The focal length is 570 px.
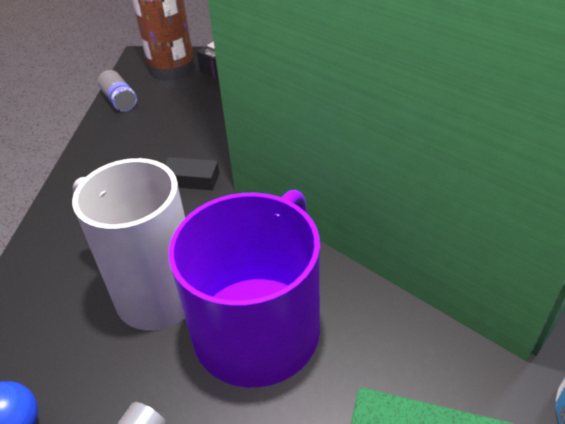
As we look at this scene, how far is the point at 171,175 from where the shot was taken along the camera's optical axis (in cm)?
37.2

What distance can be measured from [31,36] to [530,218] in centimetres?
265.9

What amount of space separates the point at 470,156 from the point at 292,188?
168 millimetres

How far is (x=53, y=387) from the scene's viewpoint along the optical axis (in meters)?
0.384

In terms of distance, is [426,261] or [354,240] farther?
[354,240]

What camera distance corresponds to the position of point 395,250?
1.342 ft

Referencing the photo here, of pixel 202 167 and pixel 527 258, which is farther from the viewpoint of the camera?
pixel 202 167

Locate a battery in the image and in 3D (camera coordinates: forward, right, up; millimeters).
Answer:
[116, 90], at (603, -175, 128)

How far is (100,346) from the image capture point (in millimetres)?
406

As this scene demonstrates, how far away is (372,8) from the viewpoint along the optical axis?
12.06 inches

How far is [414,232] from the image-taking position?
38.5 cm

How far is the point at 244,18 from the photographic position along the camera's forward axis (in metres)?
0.379

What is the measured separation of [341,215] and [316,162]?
0.045 metres

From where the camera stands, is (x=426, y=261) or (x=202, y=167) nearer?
(x=426, y=261)

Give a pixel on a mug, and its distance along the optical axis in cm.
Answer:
(247,267), 42.7 cm

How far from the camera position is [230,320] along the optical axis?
32.5cm

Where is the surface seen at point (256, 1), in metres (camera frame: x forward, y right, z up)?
(0.363, -0.017, 0.134)

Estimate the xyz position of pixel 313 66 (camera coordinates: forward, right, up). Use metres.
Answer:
(0.361, 0.020, 0.092)

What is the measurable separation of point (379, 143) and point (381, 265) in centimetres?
11.0

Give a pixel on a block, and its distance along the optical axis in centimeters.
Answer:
(194, 172), 51.5 centimeters
